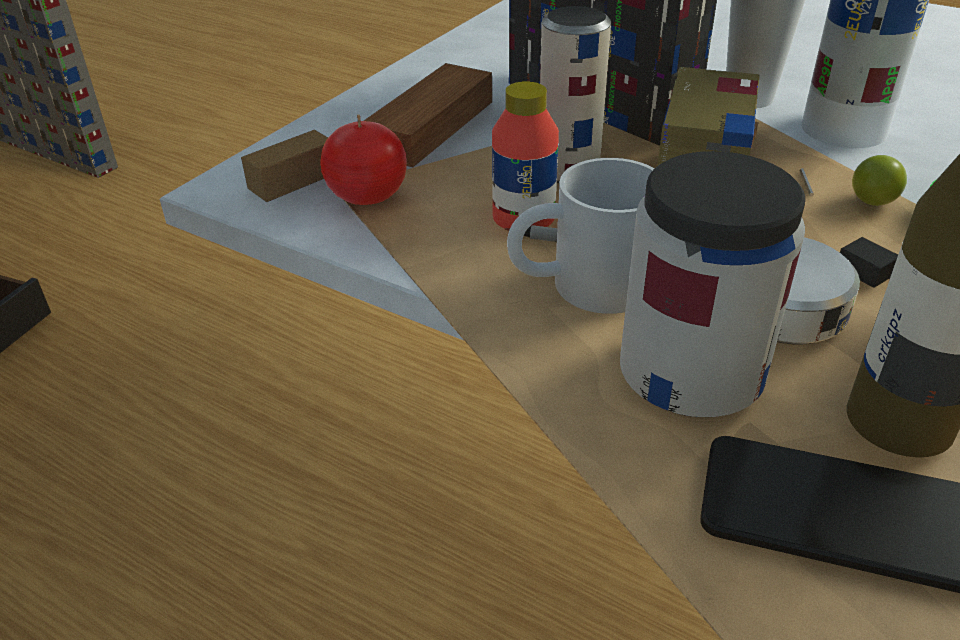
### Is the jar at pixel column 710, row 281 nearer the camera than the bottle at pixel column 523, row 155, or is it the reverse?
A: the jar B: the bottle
A

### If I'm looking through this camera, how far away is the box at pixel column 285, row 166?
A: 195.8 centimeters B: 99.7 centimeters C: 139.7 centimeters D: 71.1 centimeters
D

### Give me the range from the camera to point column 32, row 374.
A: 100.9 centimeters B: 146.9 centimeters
B

